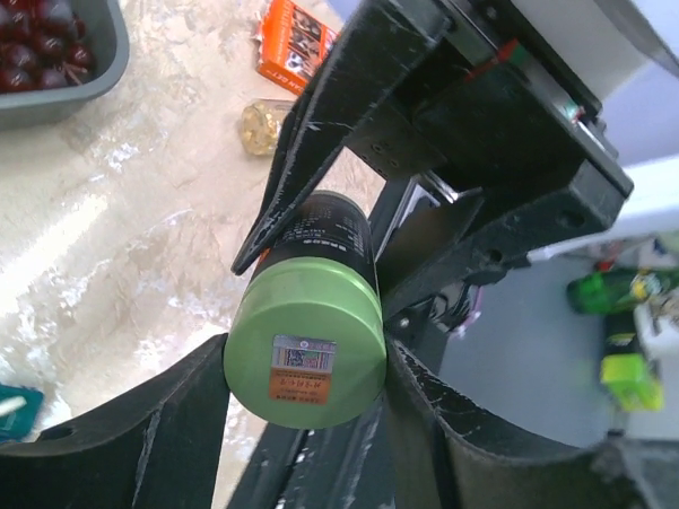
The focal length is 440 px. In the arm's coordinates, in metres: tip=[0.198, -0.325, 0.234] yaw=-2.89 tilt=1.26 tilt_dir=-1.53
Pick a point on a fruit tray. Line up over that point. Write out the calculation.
Fruit tray: pixel (2, 112)
Where the gripper would land: (148, 395)
Error right in the picture ~ -0.121 m
Error up in the picture ~ 0.153 m
Picture right, in the arm's axes = (cos(yaw), sin(yaw)) = (cos(-2.89), sin(-2.89)) = (-0.969, -0.249)
Picture up, in the arm's axes = (-sin(yaw), cos(yaw)) = (0.249, -0.969)
Move = error right * picture right + error up * picture up = -0.121 * (-0.969, -0.249) + 0.153 * (0.249, -0.969) = (0.155, -0.118) m
New position = tip + move = (0.198, -0.325) + (0.155, -0.118) = (0.353, -0.443) m
Distance to move = sqrt(0.155**2 + (-0.118)**2) = 0.195 m
Lined up to begin with (within 0.02 m)? 0.195 >= 0.02, so no
